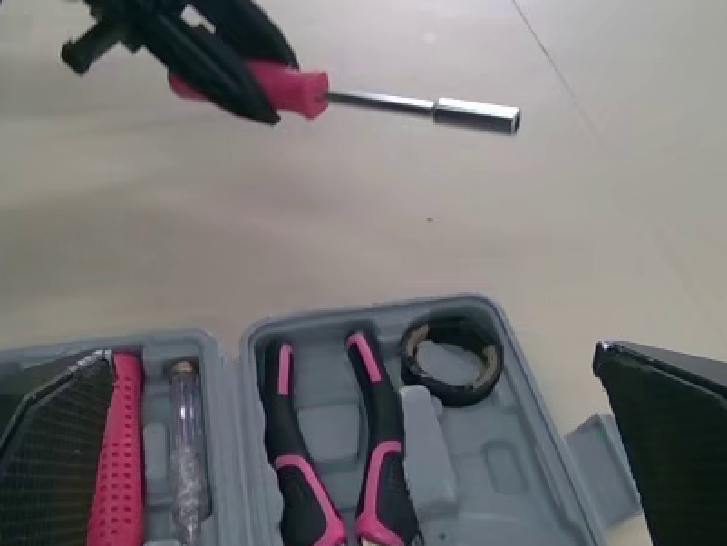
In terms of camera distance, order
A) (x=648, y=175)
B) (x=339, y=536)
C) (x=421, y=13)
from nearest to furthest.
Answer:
(x=339, y=536) → (x=648, y=175) → (x=421, y=13)

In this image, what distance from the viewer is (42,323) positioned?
1.153ft

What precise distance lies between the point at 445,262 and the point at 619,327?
0.308ft

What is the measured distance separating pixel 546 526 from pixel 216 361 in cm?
14.5

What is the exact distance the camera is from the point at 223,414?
0.913 ft

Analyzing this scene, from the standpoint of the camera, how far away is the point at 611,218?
1.405 feet

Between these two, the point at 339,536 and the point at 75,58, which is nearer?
the point at 339,536

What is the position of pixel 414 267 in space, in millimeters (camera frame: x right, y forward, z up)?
(26, 392, 3)

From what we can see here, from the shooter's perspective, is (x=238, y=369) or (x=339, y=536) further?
(x=238, y=369)

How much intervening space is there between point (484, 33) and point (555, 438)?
1.252 ft

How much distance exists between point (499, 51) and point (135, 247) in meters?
0.32

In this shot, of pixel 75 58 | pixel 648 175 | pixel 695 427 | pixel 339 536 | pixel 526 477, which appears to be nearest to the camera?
pixel 695 427

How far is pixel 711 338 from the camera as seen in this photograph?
371mm

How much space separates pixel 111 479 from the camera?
25.6 centimetres

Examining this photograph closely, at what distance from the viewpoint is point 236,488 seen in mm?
258

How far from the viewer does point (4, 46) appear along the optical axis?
1.750 ft

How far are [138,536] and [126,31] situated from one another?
21.3 cm

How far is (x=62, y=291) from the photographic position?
1.202 ft

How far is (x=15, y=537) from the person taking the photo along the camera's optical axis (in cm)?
6.2

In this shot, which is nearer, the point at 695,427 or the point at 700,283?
the point at 695,427

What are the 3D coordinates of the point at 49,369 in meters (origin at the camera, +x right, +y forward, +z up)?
(-0.038, 0.083, -0.012)

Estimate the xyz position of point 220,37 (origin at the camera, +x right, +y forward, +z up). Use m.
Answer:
(-0.067, 0.330, 0.109)

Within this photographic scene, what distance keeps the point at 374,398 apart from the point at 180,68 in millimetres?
167
